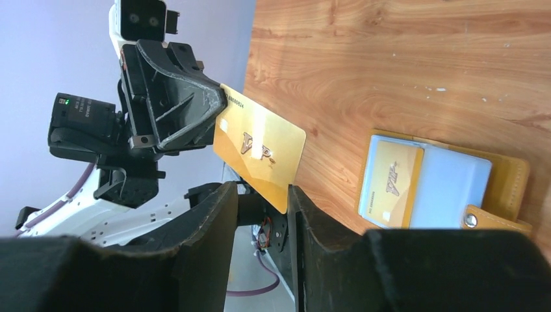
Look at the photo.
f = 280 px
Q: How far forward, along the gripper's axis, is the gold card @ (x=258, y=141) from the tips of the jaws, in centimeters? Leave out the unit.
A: 3.2
